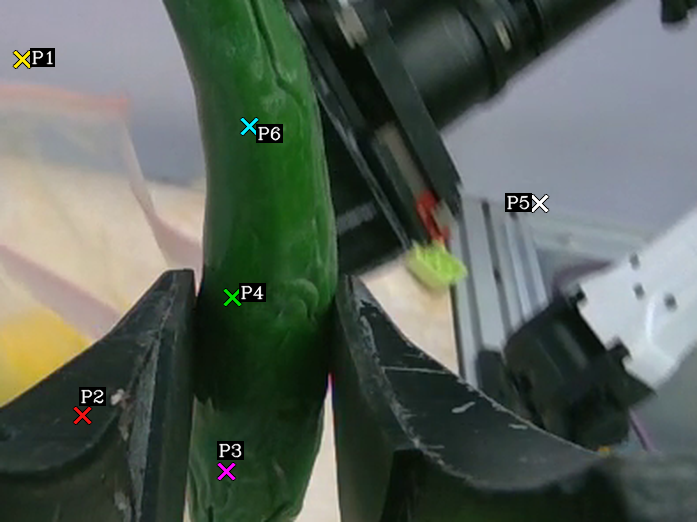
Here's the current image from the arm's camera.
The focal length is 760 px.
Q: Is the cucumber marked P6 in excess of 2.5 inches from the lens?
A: Yes
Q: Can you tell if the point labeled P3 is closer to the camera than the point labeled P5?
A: Yes
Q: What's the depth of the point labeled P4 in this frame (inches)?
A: 4.8 inches
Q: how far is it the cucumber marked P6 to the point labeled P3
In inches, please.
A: 2.4 inches
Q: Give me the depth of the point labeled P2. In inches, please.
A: 3.1 inches
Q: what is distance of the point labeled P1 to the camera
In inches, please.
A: 29.1 inches
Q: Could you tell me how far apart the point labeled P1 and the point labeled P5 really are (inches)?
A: 22.6 inches
